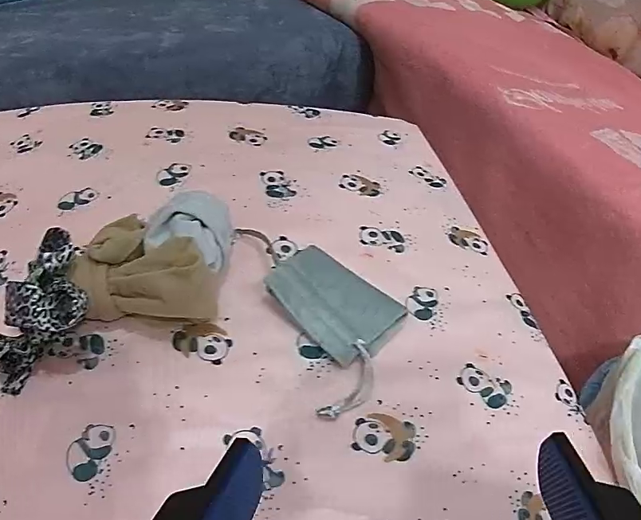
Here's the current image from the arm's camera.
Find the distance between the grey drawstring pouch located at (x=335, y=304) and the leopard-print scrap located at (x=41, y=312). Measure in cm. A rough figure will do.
About 17 centimeters.
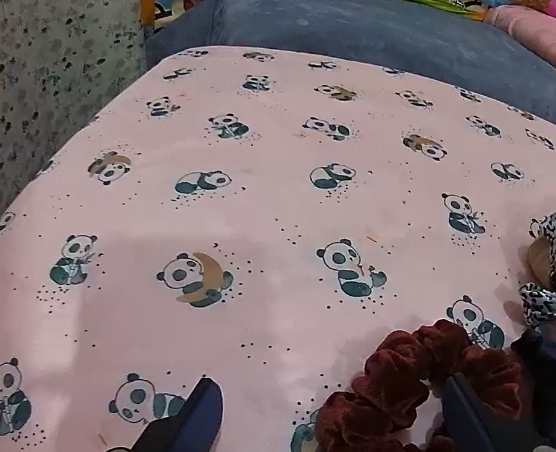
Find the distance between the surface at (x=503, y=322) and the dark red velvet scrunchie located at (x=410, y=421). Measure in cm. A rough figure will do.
About 9 centimeters.
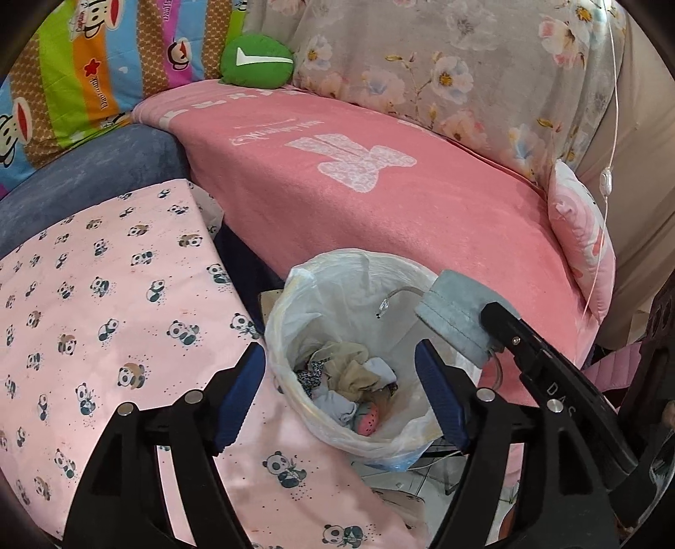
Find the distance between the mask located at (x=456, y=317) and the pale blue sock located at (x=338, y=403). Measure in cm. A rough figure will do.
About 29 centimeters.
